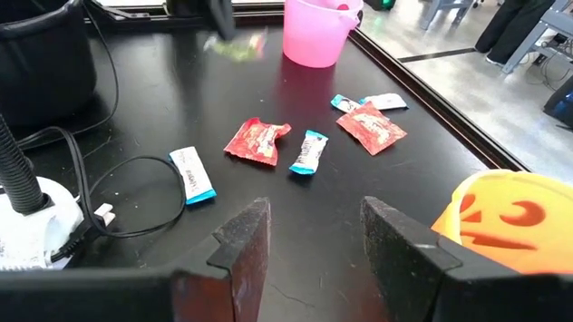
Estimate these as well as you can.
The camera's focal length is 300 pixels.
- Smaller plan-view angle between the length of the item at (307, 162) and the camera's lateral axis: 71 degrees
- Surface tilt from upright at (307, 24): 10 degrees
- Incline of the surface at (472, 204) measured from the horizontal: 84 degrees
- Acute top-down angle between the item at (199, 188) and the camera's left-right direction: 61 degrees
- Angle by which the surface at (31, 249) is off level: 26 degrees
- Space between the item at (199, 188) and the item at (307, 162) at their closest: 3.9 inches
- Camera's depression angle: 47 degrees
